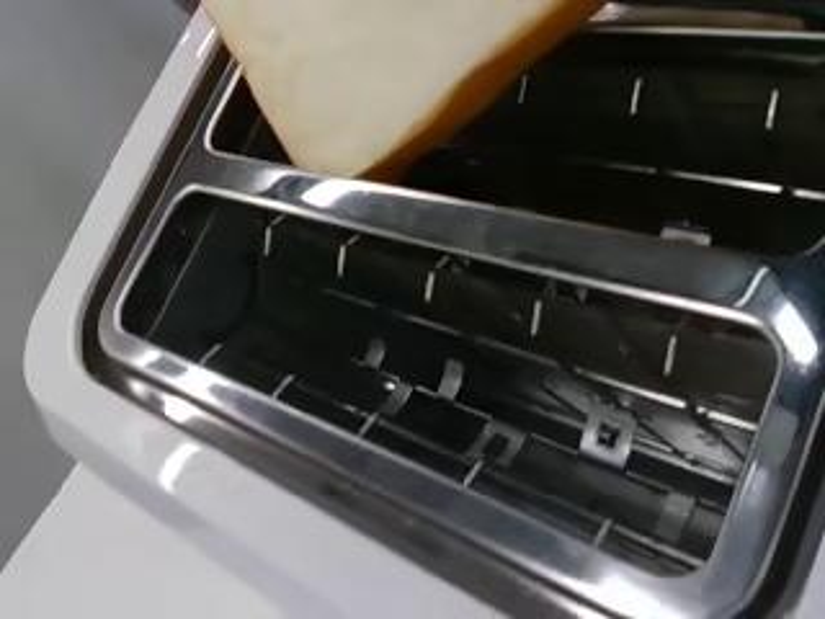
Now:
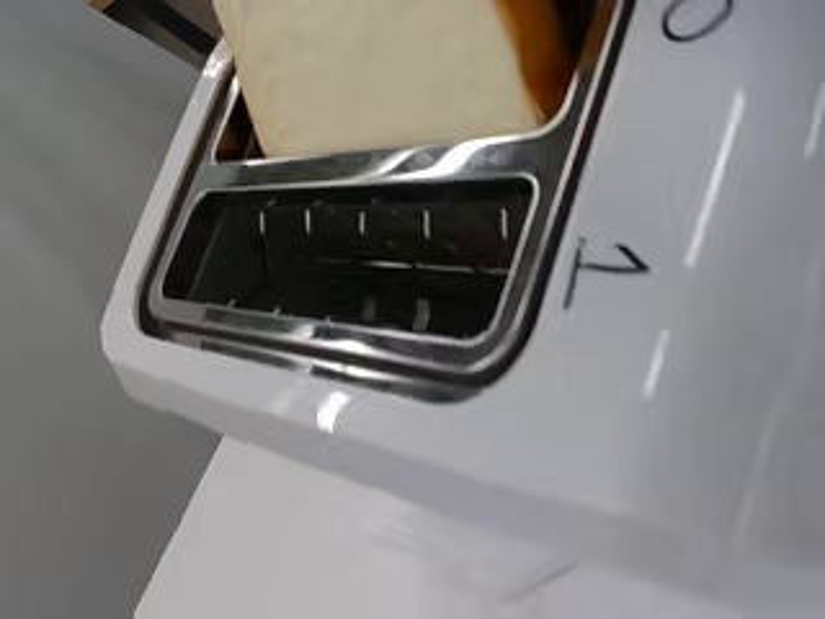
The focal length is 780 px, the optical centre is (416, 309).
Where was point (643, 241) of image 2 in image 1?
out of view
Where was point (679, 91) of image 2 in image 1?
out of view
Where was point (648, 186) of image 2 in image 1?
out of view
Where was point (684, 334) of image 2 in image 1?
out of view
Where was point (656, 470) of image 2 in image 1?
out of view
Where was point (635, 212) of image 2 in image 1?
out of view
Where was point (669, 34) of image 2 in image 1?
out of view
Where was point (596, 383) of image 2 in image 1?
out of view
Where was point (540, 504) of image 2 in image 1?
out of view
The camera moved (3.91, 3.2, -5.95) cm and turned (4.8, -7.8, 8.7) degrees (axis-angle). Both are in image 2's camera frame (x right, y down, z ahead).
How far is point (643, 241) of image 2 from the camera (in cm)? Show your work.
Match in image 1: out of view, so can't triangulate
Estimated depth: about 14.1 cm
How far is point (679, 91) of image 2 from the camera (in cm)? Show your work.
Match in image 1: out of view, so can't triangulate
Estimated depth: about 14.7 cm
